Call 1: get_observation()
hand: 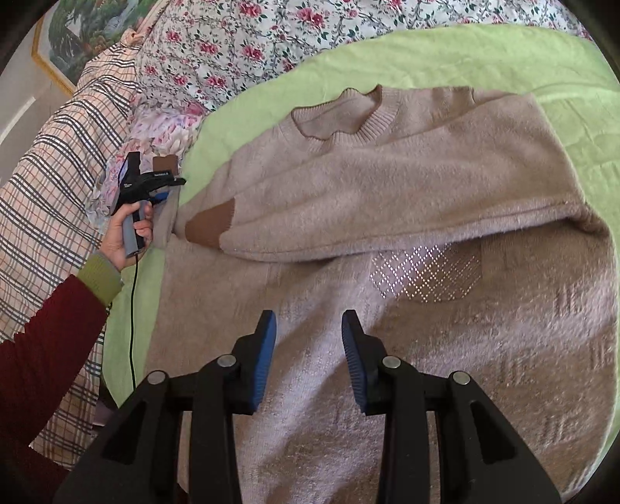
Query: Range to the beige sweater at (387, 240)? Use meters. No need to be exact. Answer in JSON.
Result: {"estimate_m": 0.15}
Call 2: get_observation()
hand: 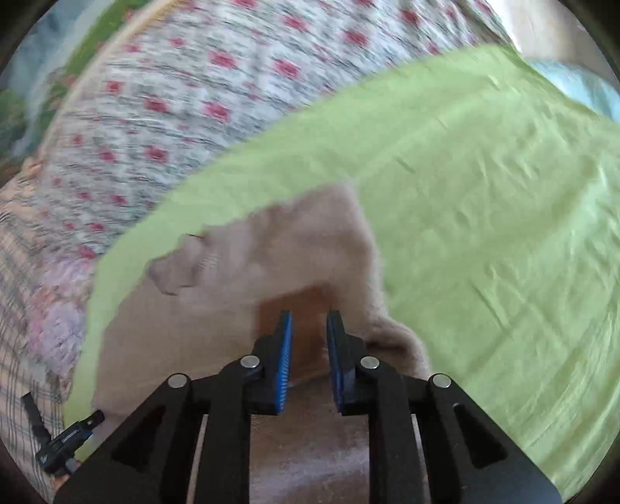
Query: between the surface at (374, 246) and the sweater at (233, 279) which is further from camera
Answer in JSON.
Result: {"estimate": "sweater at (233, 279)"}
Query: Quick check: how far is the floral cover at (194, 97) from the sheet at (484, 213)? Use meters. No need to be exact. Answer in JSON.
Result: {"estimate_m": 0.46}
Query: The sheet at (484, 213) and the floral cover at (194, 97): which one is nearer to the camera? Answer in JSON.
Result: {"estimate": "sheet"}
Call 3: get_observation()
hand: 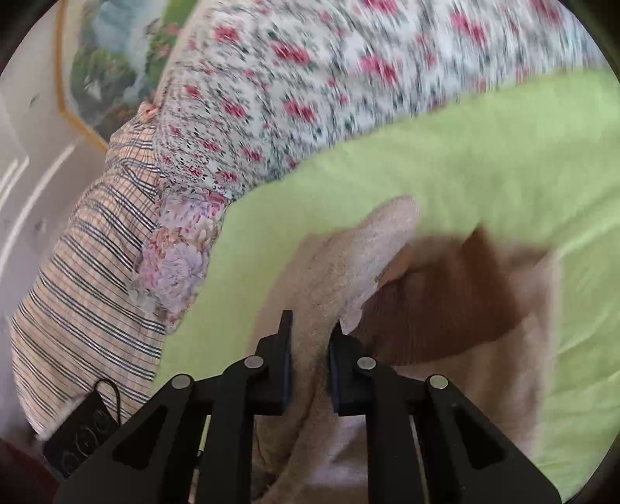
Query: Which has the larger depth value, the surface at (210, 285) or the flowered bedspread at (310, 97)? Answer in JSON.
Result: {"estimate": "surface at (210, 285)"}
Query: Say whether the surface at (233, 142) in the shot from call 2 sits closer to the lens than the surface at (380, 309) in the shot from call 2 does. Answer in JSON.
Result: {"estimate": false}
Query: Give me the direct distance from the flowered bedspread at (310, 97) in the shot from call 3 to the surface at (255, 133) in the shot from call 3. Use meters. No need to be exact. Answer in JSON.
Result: {"estimate_m": 0.13}
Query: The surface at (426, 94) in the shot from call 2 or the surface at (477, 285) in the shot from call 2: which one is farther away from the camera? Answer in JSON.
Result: {"estimate": "surface at (426, 94) in the shot from call 2"}
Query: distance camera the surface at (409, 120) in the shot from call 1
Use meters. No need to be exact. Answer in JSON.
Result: {"estimate_m": 0.21}
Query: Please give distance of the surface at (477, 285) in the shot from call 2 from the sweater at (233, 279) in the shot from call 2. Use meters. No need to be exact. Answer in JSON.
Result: {"estimate_m": 0.23}
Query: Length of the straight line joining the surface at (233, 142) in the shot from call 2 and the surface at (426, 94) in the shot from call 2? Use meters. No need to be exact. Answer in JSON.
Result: {"estimate_m": 0.34}
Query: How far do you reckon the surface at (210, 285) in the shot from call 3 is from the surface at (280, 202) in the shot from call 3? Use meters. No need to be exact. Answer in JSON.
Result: {"estimate_m": 0.29}
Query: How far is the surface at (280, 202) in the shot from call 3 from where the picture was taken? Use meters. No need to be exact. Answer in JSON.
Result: {"estimate_m": 0.44}
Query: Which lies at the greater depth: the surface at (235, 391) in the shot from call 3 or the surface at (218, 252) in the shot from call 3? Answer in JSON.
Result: {"estimate": "surface at (218, 252) in the shot from call 3"}
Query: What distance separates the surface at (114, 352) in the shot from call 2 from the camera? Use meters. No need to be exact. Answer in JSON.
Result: {"estimate_m": 0.27}
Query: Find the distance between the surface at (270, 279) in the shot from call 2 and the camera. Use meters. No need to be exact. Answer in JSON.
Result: {"estimate_m": 0.23}
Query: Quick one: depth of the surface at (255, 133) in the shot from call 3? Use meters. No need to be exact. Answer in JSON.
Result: {"estimate_m": 0.38}
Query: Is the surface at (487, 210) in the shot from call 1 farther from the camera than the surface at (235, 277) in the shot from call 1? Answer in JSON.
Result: {"estimate": false}
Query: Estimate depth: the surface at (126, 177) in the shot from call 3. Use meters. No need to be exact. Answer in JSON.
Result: {"estimate_m": 0.58}
